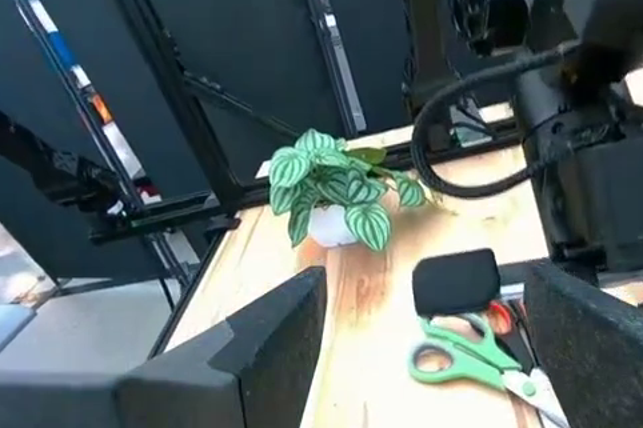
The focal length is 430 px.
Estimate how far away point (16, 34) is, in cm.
136.2
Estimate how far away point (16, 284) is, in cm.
243.6
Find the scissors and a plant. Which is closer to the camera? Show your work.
Scissors: pixel (483, 364), depth ≈ 35.7 cm
Plant: pixel (323, 175), depth ≈ 51.9 cm
Comparison: 35.7 < 51.9
Answer: scissors
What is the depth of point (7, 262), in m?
2.45
